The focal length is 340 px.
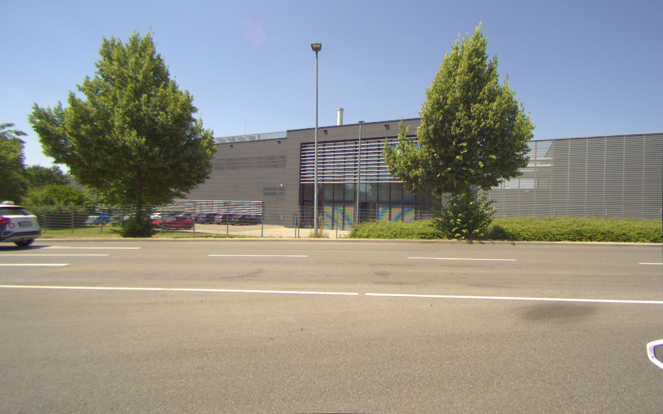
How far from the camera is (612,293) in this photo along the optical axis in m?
5.85

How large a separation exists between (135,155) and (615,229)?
74.0ft

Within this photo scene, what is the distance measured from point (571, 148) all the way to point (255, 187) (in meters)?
37.5

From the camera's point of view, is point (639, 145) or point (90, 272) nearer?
point (90, 272)

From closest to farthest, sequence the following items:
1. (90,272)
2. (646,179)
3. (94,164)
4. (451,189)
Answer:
(90,272) < (451,189) < (94,164) < (646,179)

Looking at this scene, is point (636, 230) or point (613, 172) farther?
point (613, 172)

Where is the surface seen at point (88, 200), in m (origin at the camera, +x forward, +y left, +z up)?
(32.20, 23.29, 0.85)

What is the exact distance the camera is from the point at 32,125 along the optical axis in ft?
48.8

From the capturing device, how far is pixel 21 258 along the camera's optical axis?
28.9 ft

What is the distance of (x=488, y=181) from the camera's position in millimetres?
15155

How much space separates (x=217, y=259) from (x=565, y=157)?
1261 inches

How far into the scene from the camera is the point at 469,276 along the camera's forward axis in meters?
7.12

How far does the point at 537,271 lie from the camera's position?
758 centimetres

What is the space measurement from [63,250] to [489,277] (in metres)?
11.8

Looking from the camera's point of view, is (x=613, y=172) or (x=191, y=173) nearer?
(x=191, y=173)

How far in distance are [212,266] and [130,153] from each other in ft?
34.2

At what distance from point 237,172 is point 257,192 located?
4610 mm

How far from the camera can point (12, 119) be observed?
33.1 metres

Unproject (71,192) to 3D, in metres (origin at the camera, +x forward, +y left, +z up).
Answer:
(31.42, 24.24, 1.49)

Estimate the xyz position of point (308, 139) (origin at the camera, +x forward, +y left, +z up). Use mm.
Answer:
(41204, 3085, 8178)

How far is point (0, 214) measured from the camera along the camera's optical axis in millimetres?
11106

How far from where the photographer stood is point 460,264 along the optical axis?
8496mm

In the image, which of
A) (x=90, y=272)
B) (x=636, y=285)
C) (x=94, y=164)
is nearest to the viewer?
(x=636, y=285)
